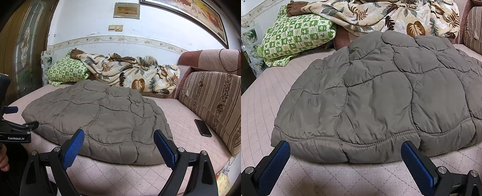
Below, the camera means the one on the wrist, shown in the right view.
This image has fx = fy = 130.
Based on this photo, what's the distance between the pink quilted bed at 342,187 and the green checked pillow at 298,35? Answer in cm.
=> About 69.7 centimeters.
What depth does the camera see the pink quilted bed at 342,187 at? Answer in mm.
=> 168 millimeters from the camera.
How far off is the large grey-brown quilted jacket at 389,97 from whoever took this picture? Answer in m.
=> Roughly 0.170 meters.
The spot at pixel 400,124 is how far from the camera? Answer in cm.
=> The spot at pixel 400,124 sits about 14.9 centimeters away.
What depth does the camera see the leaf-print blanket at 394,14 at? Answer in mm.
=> Estimated at 621 millimeters.
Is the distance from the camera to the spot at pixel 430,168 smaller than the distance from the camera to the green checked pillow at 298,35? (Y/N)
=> Y
